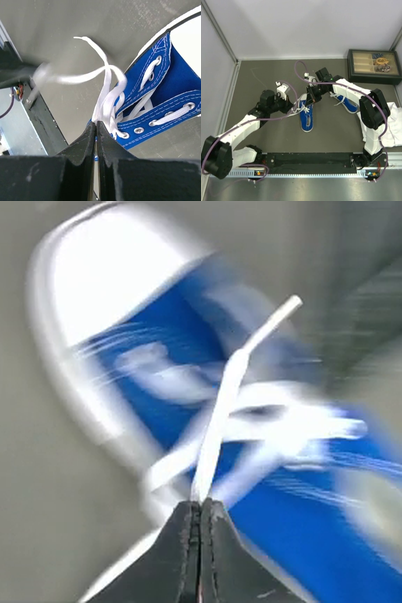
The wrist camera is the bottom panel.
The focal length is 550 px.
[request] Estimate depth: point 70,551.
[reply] 24.7 centimetres
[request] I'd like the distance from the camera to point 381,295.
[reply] 16.6 centimetres
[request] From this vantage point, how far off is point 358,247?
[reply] 15.8 centimetres
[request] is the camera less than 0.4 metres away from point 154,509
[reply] yep
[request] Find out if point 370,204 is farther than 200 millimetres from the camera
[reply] nope
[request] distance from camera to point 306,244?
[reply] 32.9 centimetres
